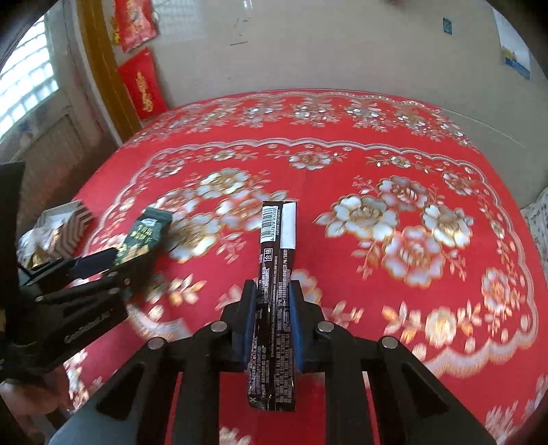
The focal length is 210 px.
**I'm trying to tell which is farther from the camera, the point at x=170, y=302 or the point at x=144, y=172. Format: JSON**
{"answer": "point at x=144, y=172"}

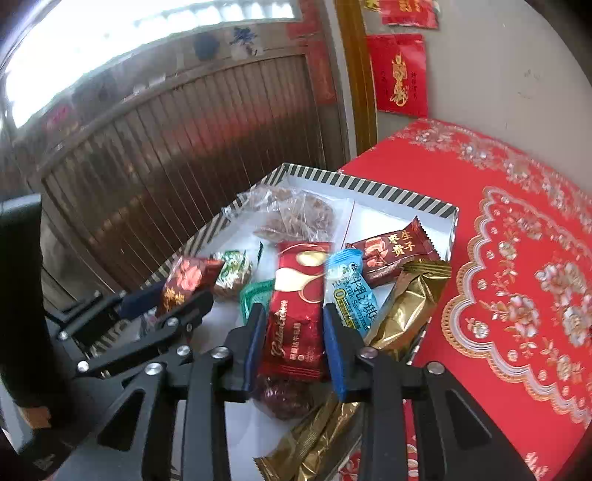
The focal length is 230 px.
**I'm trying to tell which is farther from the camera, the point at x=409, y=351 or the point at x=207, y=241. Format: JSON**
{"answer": "point at x=207, y=241"}

